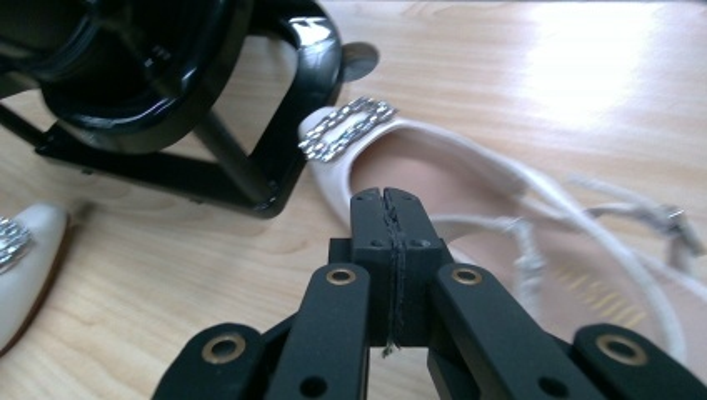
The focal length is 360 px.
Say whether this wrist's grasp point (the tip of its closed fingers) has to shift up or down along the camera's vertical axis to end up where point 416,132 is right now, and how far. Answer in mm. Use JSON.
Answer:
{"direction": "up", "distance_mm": 46}

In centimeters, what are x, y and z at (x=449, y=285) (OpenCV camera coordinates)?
(1.9, 1.7, 7.2)

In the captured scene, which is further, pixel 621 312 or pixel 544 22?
pixel 544 22

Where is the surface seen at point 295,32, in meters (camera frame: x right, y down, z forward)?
(-0.051, -0.151, 0.327)

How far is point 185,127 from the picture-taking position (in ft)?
0.554

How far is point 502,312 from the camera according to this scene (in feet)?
0.207

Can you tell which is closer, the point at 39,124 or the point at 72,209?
the point at 72,209

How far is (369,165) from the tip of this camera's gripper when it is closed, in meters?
0.115

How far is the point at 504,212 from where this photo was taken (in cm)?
20.6

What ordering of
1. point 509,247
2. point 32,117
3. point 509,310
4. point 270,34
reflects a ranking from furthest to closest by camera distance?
point 32,117 > point 270,34 > point 509,247 > point 509,310

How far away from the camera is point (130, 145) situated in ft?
0.563

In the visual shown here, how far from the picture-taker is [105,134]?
167 mm

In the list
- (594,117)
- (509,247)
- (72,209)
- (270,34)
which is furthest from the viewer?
(270,34)

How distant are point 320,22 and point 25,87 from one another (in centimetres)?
22.0

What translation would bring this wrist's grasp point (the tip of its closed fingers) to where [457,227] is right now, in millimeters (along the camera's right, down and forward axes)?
(50, 9, 90)

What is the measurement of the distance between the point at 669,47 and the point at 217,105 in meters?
0.338

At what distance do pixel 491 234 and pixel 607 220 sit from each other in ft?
0.198

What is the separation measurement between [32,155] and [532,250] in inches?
17.36

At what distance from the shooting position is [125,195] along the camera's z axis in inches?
11.44

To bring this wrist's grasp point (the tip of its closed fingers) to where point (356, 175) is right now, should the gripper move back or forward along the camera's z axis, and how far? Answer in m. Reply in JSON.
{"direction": "forward", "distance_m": 0.110}

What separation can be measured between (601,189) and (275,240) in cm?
19.4

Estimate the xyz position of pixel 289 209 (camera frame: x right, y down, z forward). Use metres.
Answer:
(-0.043, 0.006, 0.245)

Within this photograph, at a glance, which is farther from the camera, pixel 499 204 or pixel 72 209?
pixel 72 209

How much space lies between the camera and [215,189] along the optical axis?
25.5cm

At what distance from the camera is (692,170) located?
0.194 m

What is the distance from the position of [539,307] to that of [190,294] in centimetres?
20.3

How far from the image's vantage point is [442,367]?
0.072 metres
